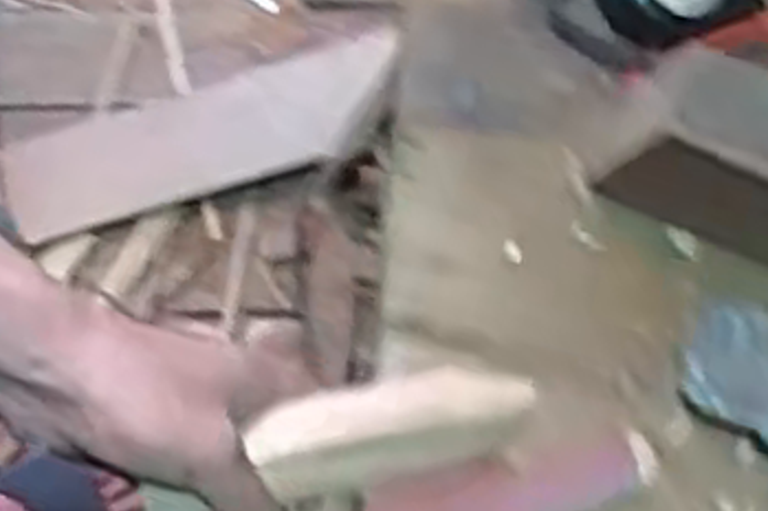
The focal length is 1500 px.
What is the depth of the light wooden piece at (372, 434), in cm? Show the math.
Endpoints: (248, 462), (538, 399)
True size ≈ 10.7 cm
Size in the image = √((538 − 248)² + (462 − 399)²) = 297 px
Distance from the camera = focal length × true size / size in the image = 1500 × 10.7 / 297 = 54.0 cm
